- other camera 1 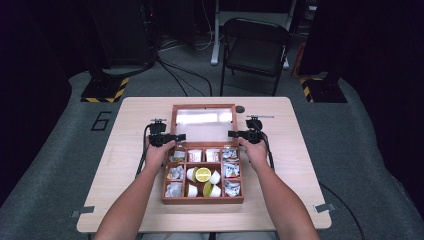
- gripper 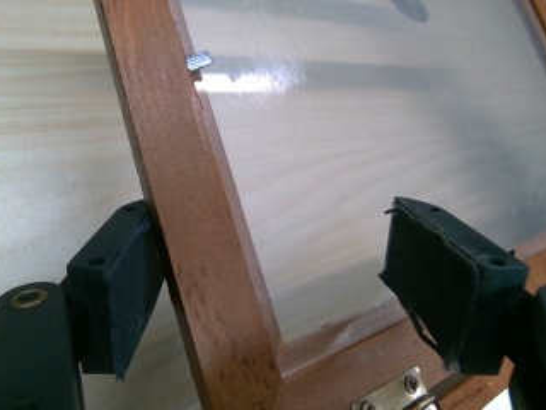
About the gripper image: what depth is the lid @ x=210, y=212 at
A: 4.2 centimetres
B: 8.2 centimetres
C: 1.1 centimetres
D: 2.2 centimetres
B
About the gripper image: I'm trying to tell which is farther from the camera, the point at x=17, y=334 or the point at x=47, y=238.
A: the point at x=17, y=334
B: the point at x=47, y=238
B
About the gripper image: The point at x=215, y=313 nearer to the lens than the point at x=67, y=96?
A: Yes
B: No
A
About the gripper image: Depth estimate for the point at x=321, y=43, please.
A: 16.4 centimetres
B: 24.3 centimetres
B
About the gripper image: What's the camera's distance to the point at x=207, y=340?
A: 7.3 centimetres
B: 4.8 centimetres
A
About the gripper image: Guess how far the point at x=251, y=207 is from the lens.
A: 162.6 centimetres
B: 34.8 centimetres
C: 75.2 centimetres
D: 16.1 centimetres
D
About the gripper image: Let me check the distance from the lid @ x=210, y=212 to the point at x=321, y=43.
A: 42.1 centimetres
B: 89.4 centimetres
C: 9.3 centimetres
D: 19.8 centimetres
D
